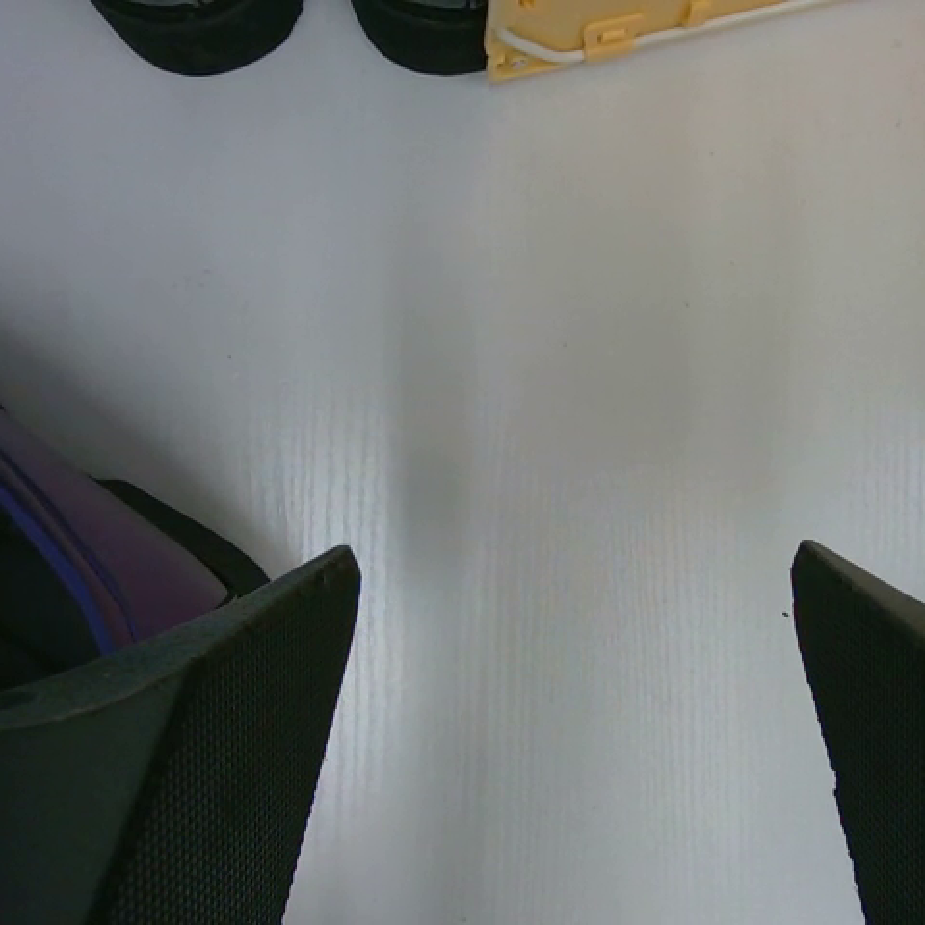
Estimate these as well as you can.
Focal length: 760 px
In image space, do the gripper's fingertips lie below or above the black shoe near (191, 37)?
Below
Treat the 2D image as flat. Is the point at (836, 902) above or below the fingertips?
Below
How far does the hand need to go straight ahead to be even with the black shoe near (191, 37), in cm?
About 19.3 centimetres
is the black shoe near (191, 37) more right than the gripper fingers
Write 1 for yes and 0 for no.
0
